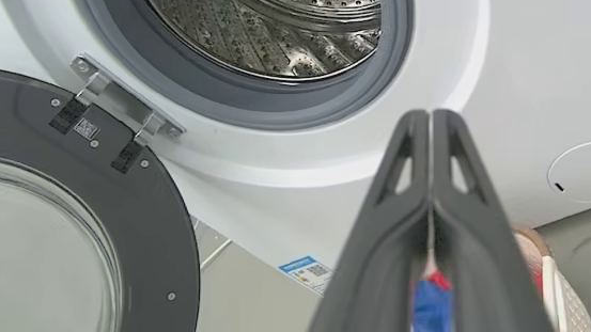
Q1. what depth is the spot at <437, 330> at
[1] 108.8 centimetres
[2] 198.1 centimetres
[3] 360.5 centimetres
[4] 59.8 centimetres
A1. 4

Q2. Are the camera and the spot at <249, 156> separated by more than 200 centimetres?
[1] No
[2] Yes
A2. 1

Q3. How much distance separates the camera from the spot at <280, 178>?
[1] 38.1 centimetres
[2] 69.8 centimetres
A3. 2

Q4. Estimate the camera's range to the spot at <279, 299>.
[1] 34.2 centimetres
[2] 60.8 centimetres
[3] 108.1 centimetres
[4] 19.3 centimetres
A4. 3

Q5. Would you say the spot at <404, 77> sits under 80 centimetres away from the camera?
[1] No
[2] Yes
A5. 2

